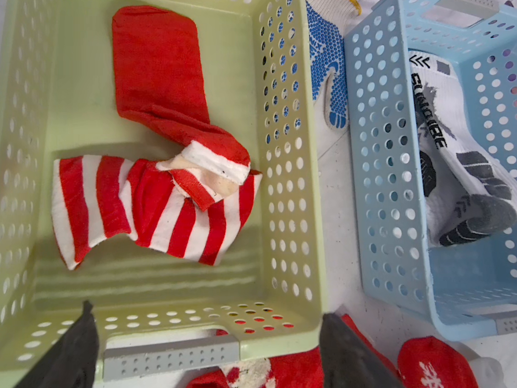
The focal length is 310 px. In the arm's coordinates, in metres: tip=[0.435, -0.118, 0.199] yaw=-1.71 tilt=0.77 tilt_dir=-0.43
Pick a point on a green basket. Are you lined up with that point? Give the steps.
Green basket: pixel (18, 123)
Where the gripper would land if it went straight down: (155, 276)
Gap right in the image ≈ -0.097 m
Gap up in the image ≈ 0.094 m
Image right, in the arm's axes = (cos(yaw), sin(yaw)) = (cos(-1.71), sin(-1.71)) = (-0.139, -0.990)
Image up, in the arm's axes = (-sin(yaw), cos(yaw)) = (0.990, -0.139)
Move = gap right · image right + gap up · image up = -0.097 · (-0.139, -0.990) + 0.094 · (0.990, -0.139) = (0.107, 0.083) m
New position = tip + move = (0.435, -0.118) + (0.107, 0.083) = (0.542, -0.035) m
Distance to move = √(0.107² + 0.083²) = 0.135 m
Lined up (within 0.02 m)? 0.135 ≥ 0.02, so no
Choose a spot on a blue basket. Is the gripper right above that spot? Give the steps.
Blue basket: pixel (376, 170)
Where the gripper would land if it went straight down: (155, 276)
Gap right in the image ≈ 0.203 m
Gap up in the image ≈ 0.089 m
Image right, in the arm's axes = (cos(yaw), sin(yaw)) = (cos(-1.71), sin(-1.71)) = (-0.139, -0.990)
Image up, in the arm's axes = (-sin(yaw), cos(yaw)) = (0.990, -0.139)
Move = gap right · image right + gap up · image up = 0.203 · (-0.139, -0.990) + 0.089 · (0.990, -0.139) = (0.060, -0.213) m
New position = tip + move = (0.435, -0.118) + (0.060, -0.213) = (0.495, -0.331) m
Distance to move = √(0.060² + (-0.213)²) = 0.221 m
Lined up (within 0.02 m)? 0.221 ≥ 0.02, so no
